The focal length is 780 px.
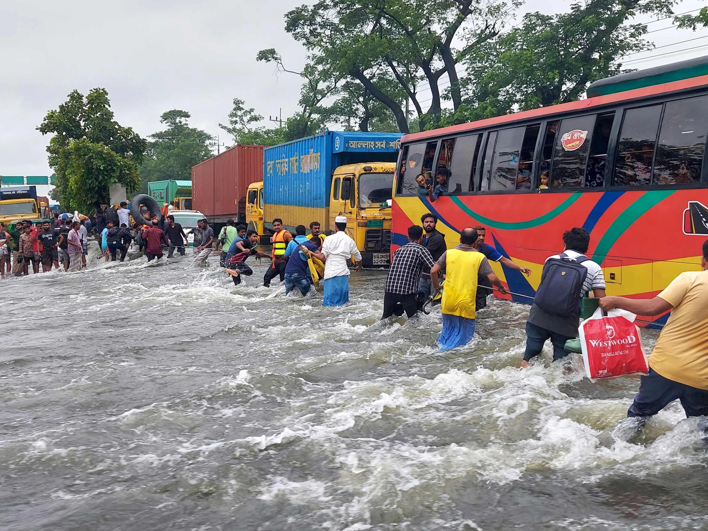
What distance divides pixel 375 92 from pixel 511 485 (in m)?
30.8

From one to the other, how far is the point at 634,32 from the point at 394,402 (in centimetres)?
2171

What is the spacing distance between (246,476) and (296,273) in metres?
8.14

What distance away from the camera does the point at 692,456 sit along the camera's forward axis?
5.19 m

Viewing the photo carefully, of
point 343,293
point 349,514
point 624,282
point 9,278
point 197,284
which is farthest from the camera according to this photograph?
point 9,278

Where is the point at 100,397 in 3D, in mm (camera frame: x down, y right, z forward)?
(1251, -2393, 7277)

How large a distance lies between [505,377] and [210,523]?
3.71 meters

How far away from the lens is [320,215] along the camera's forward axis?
19.2 m

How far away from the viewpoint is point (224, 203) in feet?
102

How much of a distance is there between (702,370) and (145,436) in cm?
396

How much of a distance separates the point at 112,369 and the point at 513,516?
17.8 feet

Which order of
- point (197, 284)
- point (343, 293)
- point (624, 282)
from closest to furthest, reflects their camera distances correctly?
point (624, 282) → point (343, 293) → point (197, 284)

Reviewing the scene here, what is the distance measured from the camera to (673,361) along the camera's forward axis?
4.84 metres

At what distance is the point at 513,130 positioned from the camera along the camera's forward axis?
36.5 ft

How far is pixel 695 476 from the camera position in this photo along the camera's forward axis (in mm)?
4956

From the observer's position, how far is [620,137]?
30.5ft

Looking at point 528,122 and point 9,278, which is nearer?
point 528,122

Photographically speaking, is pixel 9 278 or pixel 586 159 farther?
pixel 9 278

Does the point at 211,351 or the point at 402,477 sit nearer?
the point at 402,477

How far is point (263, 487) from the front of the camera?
496 centimetres

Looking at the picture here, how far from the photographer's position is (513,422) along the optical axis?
615cm

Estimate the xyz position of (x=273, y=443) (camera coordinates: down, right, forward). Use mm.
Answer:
(1321, -603, 5800)

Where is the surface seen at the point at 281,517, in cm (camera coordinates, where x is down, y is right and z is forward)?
(146, -42, 452)
